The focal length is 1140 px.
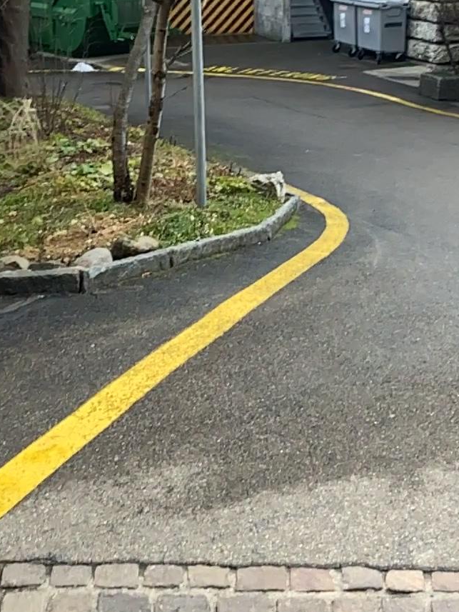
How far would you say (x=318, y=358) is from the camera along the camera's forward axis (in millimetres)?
4447

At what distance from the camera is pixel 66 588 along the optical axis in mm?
2828

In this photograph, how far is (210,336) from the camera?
4.64m

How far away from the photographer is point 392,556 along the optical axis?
2.97 meters

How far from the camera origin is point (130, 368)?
14.0ft

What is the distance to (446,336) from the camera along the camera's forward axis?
185 inches

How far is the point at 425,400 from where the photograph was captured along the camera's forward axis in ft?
13.2

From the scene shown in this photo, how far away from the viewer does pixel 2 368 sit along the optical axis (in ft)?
13.8

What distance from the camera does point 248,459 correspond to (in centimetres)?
351
